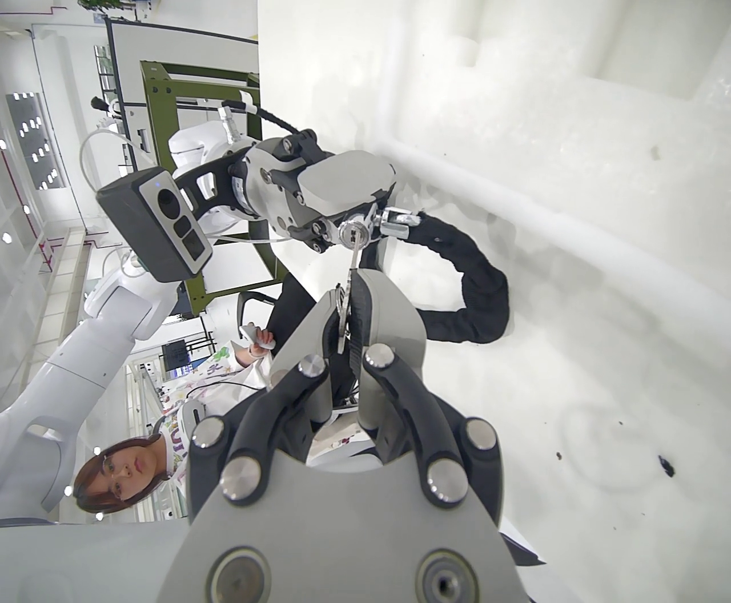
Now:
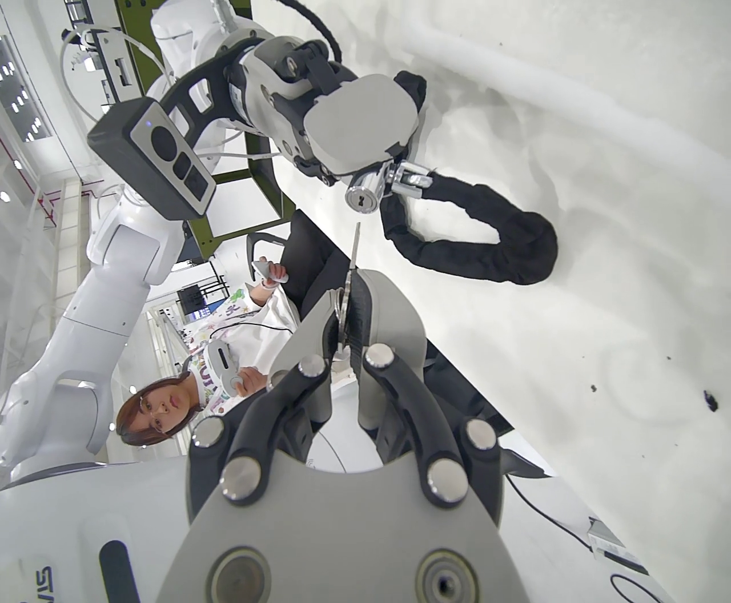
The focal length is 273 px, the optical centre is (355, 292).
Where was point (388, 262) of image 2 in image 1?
hidden
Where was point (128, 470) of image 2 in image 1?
[80, 531]
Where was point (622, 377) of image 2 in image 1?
[582, 443]
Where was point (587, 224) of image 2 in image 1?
[531, 297]
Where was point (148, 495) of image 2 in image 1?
[97, 560]
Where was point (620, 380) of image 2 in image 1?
[581, 446]
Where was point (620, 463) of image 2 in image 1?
[594, 537]
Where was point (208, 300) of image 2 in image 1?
[192, 357]
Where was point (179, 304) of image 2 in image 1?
[161, 358]
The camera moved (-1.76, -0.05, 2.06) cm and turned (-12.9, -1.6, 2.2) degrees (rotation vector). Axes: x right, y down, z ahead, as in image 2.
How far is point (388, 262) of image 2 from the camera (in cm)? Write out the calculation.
In image 1: hidden, so can't triangulate
Estimated depth ≈ 38.2 cm
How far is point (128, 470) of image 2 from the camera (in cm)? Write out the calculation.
In image 1: (80, 531)
Lens distortion: too large to triangulate
Estimated depth ≈ 28.1 cm
